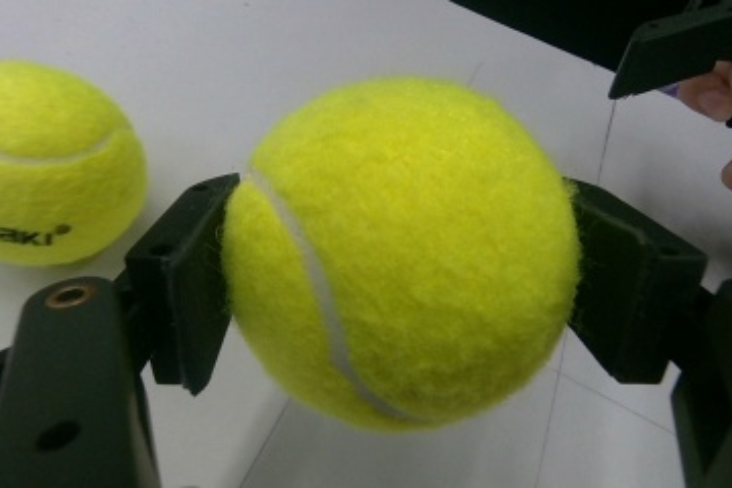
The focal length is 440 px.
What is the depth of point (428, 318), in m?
0.07
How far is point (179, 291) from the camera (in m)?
0.08
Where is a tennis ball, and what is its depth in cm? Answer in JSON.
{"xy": [39, 169], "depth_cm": 12.2}
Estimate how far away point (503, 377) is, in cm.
7.9
